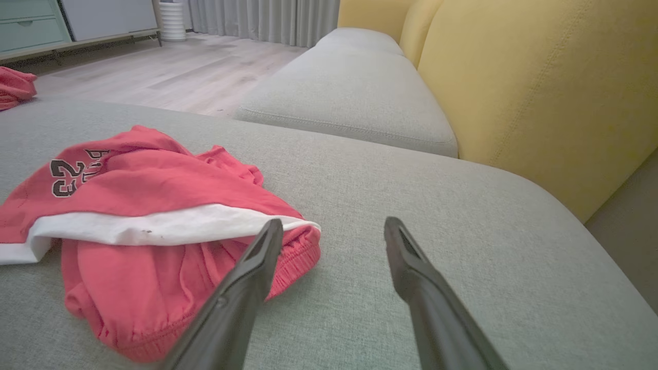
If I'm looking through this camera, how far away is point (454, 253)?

9.4 inches

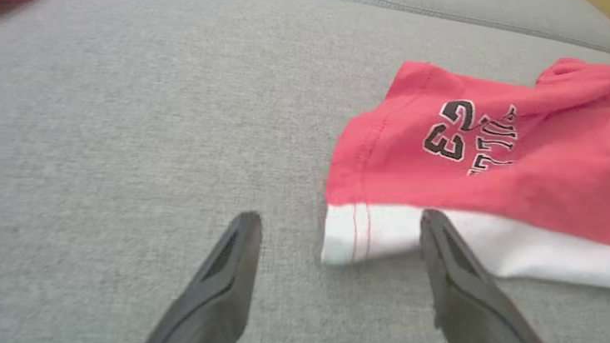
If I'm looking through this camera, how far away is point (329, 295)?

6.0 inches

